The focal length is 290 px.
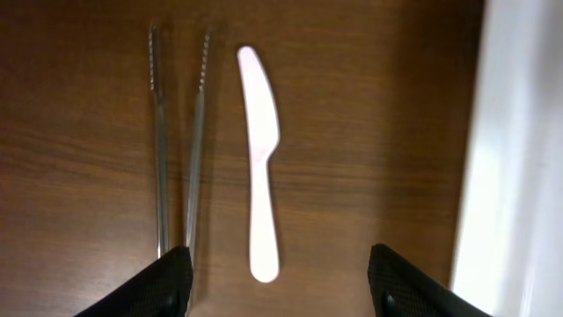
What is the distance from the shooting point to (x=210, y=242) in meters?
0.226

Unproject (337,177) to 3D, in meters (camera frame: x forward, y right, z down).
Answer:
(0.215, 0.041, 0.014)

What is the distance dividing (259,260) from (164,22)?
19.5 cm

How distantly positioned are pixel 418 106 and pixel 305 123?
0.083 m

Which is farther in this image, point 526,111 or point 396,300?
point 526,111

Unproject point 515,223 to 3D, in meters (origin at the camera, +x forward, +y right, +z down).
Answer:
(0.210, 0.173, 0.048)

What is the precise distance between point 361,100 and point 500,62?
100 millimetres

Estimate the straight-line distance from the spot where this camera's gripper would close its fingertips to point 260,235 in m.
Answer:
0.130

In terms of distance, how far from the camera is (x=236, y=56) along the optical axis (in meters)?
0.211

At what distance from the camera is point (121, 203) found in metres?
0.228

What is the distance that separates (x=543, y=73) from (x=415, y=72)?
0.287 ft

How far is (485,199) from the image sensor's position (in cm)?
21.0

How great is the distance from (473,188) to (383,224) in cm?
7.1

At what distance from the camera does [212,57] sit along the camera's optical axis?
0.697ft

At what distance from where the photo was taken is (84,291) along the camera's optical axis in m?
0.237

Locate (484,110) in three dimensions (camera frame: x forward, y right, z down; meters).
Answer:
(0.204, 0.145, -0.035)

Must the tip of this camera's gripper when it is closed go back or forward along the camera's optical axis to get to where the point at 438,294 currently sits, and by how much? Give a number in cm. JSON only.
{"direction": "back", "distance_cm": 3.4}

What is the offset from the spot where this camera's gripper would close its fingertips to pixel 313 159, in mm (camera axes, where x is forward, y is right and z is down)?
(120, 24, -33)

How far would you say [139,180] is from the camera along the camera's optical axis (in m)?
0.225

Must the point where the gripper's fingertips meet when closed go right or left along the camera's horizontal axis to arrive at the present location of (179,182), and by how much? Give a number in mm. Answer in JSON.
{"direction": "left", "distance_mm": 79}

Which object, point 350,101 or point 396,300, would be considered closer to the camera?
point 396,300

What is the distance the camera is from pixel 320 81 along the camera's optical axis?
0.209 meters

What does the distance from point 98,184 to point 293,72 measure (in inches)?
7.00

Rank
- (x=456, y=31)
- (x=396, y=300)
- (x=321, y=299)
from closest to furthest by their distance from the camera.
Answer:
(x=396, y=300)
(x=456, y=31)
(x=321, y=299)

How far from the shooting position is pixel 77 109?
8.77 inches

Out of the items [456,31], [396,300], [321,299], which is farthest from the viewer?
[321,299]

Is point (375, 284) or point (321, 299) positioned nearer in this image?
point (375, 284)
